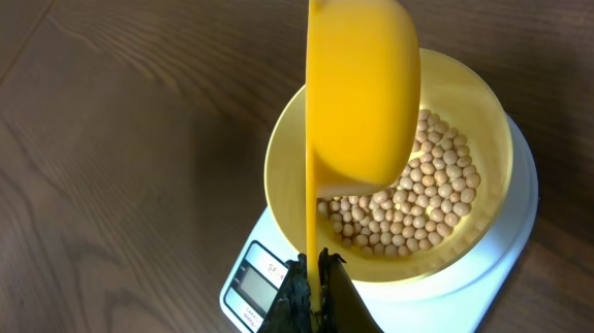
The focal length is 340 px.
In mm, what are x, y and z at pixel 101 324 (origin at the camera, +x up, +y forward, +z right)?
(-155, 330, -191)

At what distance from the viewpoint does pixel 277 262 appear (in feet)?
0.777

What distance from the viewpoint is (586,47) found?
20.4 centimetres

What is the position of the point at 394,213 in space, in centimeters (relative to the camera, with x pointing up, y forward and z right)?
(-2.7, 18.6, 5.4)

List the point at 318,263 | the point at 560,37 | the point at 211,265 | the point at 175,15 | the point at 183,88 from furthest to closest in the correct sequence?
the point at 175,15 > the point at 183,88 > the point at 211,265 > the point at 560,37 > the point at 318,263

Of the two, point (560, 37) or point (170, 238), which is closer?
point (560, 37)

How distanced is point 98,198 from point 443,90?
15.29 inches

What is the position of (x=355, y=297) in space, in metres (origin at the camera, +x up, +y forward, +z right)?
(-0.027, 0.070, 0.012)

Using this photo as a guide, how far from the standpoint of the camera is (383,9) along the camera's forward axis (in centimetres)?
10.0

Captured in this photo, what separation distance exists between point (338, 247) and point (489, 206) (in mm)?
78

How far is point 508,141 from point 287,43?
0.245 metres

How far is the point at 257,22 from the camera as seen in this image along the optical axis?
1.180ft

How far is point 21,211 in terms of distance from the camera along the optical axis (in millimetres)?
471

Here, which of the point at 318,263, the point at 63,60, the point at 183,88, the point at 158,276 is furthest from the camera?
the point at 63,60

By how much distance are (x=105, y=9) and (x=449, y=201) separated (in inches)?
23.77

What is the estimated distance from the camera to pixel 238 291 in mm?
250

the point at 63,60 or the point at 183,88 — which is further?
the point at 63,60

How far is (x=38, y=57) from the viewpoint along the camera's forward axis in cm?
61.4

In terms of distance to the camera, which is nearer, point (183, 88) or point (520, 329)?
point (520, 329)

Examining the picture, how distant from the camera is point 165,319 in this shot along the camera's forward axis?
11.63 inches

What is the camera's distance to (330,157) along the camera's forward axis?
0.306ft

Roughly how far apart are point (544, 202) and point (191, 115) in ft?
1.049

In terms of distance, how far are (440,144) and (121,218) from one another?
1.089ft
